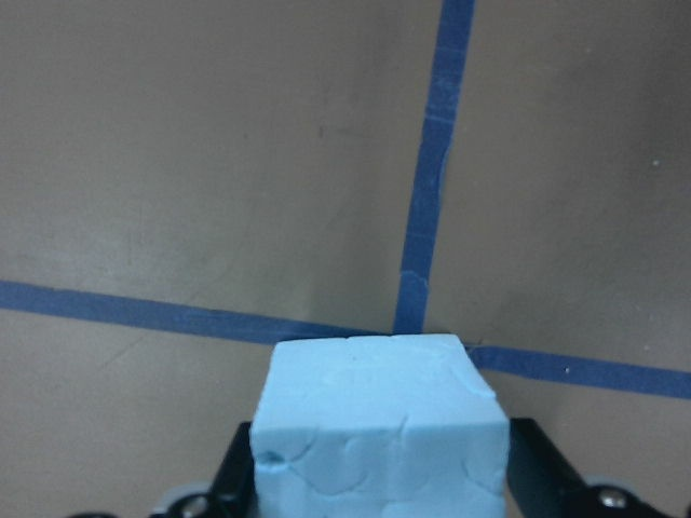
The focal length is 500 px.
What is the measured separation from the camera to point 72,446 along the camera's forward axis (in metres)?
0.178

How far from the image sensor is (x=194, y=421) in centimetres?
17.7

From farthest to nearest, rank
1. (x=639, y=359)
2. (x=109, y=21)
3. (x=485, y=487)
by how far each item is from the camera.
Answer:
(x=639, y=359) > (x=109, y=21) > (x=485, y=487)

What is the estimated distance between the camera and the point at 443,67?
15.6 centimetres

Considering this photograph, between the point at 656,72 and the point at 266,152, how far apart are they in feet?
0.410

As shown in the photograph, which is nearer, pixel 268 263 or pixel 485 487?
pixel 485 487

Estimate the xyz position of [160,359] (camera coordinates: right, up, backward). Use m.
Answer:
(-0.064, -0.035, -0.173)

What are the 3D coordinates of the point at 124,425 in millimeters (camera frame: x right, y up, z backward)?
(-79, -59, -177)

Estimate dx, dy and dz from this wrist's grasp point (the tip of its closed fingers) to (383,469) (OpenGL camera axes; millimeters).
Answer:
(-4, 9, 45)

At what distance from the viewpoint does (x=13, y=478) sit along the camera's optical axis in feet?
0.593

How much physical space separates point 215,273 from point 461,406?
3.57 inches

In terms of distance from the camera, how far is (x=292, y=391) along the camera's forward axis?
0.130 metres

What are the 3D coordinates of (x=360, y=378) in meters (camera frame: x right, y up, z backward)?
(0.003, -0.032, -0.136)

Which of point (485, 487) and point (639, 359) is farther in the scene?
point (639, 359)

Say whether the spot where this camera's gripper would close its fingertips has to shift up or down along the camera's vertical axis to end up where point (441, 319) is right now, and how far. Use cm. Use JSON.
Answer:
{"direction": "up", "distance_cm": 3.7}

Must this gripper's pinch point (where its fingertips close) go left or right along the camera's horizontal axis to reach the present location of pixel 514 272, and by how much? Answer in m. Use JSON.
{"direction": "right", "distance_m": 0.044}

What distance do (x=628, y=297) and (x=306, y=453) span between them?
0.122m

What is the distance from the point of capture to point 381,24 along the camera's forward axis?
0.153 m

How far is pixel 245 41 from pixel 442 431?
0.125 m

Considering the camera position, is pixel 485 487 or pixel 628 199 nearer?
pixel 485 487

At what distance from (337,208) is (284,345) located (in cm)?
4.8

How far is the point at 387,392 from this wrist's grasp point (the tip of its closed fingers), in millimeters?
41

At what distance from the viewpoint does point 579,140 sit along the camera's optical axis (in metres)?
0.160

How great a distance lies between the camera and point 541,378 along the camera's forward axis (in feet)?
0.572

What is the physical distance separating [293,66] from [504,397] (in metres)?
0.131

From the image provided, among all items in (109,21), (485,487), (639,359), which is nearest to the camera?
(485,487)

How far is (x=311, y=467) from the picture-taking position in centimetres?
11.5
